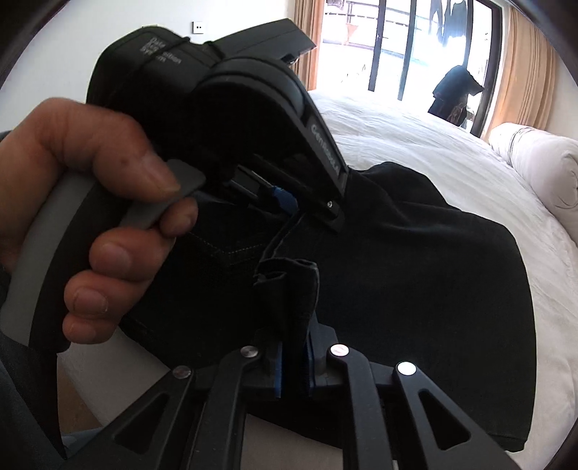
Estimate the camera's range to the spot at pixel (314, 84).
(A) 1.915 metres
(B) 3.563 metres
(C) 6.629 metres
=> (A)
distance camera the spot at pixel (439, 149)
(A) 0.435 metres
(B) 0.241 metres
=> (A)
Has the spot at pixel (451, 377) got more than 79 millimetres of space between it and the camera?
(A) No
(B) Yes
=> (B)
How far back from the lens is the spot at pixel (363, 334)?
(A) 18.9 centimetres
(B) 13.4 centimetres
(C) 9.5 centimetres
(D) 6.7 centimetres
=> (B)
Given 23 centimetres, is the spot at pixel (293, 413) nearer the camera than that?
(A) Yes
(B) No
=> (A)
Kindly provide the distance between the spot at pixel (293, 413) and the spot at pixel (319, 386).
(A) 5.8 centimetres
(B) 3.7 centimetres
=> (A)
